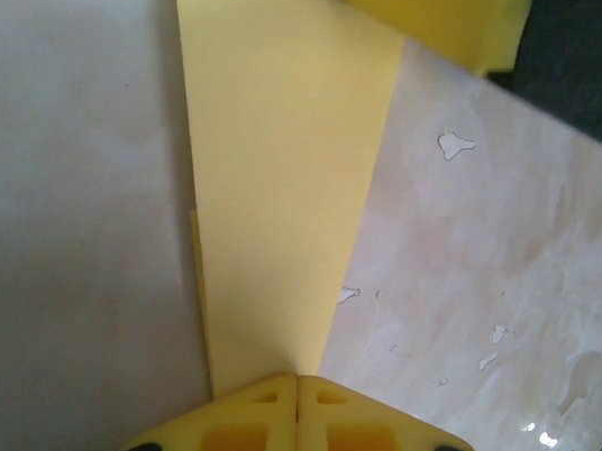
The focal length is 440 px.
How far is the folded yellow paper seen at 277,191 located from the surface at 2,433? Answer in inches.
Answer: 2.2 inches
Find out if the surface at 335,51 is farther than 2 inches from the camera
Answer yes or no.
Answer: yes
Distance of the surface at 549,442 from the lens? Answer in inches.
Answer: 7.9 inches
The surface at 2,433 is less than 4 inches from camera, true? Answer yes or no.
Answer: yes
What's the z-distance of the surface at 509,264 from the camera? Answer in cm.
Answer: 14.7 centimeters
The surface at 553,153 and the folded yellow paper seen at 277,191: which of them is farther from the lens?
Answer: the surface at 553,153
